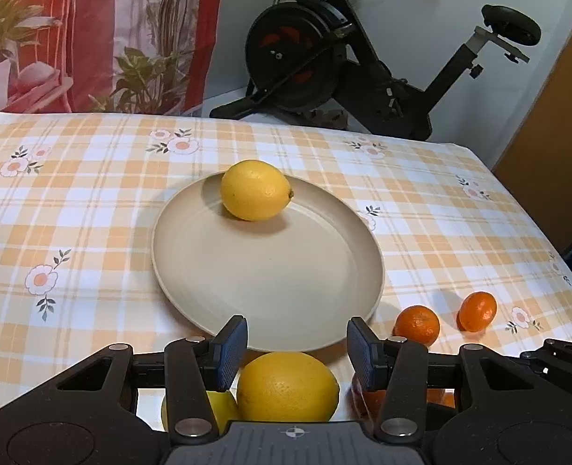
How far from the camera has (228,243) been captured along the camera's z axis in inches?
12.07

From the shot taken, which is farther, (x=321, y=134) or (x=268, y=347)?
(x=321, y=134)

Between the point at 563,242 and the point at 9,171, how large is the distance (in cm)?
116.0

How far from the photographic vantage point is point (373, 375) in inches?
4.03

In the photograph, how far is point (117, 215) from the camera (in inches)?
11.91

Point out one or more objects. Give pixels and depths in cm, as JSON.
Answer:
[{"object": "orange-checked desk", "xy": [69, 215], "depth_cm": 28.9}, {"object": "smaller yellow lemon", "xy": [255, 190], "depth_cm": 29.8}, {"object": "large yellow lemon", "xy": [287, 388], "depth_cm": 18.0}, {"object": "round beige plate", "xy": [266, 271], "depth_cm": 29.5}]

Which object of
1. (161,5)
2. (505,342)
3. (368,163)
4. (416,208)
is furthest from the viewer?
(161,5)

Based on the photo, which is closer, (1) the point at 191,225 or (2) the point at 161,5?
(1) the point at 191,225

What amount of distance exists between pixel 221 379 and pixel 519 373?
3.33 inches

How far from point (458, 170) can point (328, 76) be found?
0.883 m

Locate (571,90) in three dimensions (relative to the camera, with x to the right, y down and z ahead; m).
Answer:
(0.667, -0.342, 0.564)

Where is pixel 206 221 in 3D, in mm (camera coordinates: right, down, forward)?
(-73, -11, 316)

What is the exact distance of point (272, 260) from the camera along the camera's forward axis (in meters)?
0.306

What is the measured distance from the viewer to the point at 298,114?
148.9 centimetres

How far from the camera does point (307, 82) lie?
4.327 ft

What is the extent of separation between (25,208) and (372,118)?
1.213m

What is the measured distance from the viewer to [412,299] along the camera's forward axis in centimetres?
31.4

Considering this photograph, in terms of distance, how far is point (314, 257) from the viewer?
0.317 metres
